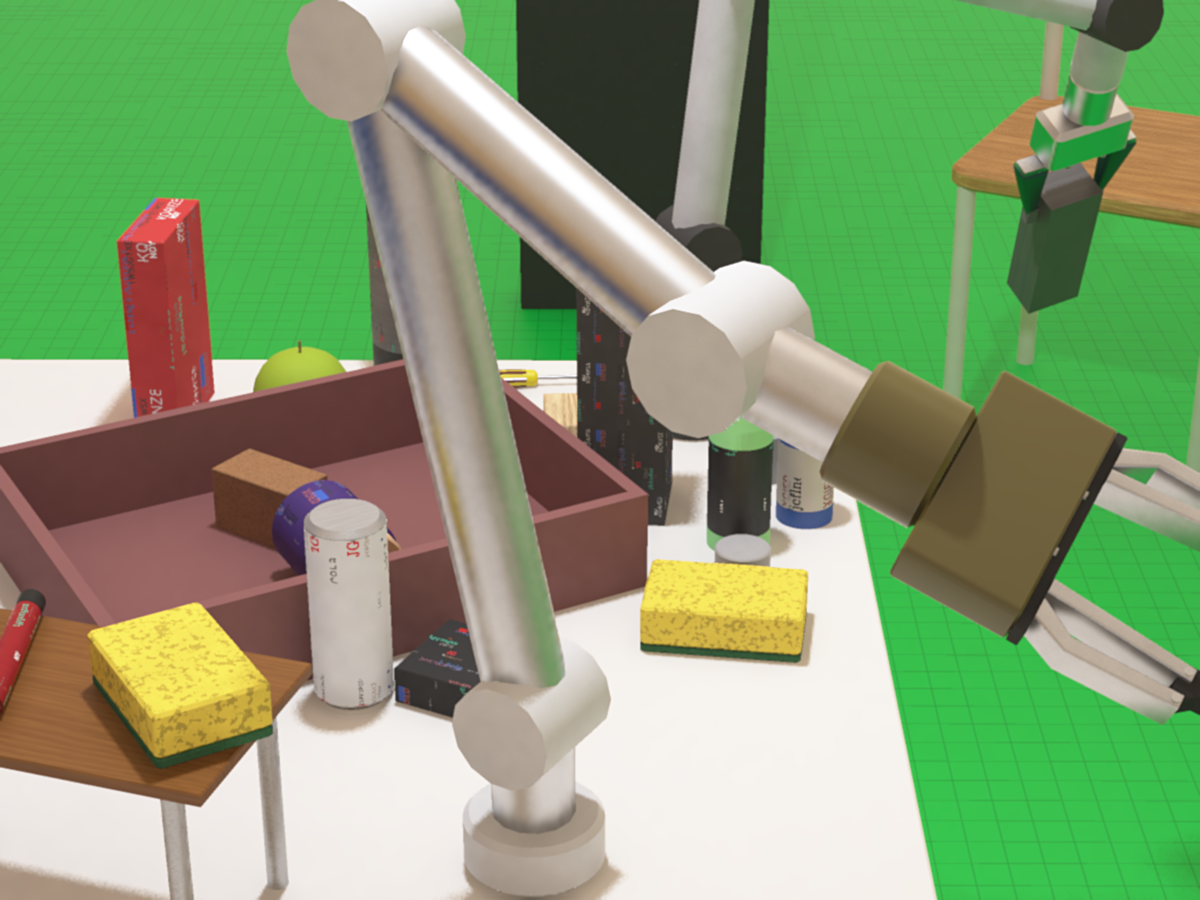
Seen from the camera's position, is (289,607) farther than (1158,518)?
Yes

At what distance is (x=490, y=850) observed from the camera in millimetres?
1348

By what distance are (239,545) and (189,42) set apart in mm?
4070

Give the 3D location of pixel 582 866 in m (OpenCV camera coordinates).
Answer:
(-0.010, 0.243, 1.357)

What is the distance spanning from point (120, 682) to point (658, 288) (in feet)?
1.212

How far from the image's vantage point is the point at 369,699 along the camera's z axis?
1.534 meters

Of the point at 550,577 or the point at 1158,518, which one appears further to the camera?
the point at 550,577

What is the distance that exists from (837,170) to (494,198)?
144.79 inches

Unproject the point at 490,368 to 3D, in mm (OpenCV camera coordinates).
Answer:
(-60, -44, 1267)

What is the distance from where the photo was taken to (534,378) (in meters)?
1.991

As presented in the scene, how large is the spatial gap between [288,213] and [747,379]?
3.560m

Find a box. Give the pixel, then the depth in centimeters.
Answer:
(255,492), 172.2 centimeters

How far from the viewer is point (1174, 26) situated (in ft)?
18.779

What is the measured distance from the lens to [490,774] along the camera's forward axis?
133.4 cm

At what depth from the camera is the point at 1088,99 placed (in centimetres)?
187.2

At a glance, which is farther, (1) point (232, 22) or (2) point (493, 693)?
(1) point (232, 22)

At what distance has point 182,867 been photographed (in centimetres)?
123.0

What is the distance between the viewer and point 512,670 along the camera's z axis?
4.302 ft
